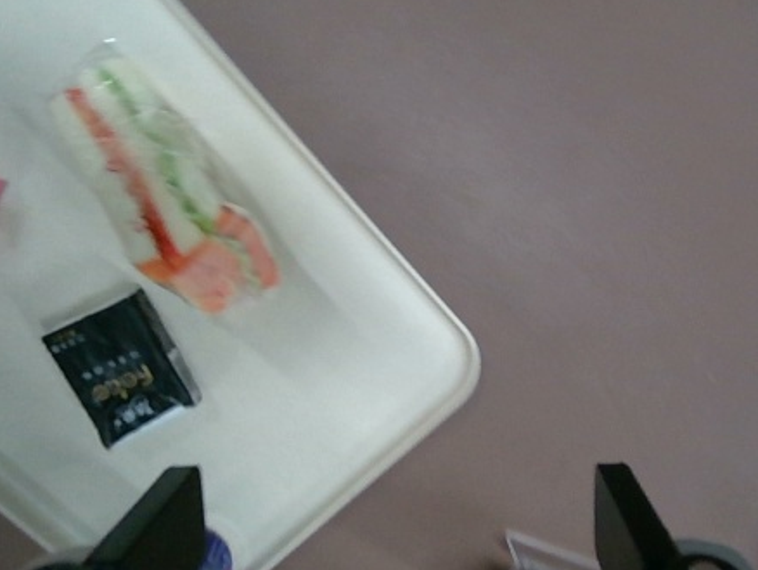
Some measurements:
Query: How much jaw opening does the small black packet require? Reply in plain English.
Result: Roughly 5.5 centimeters.
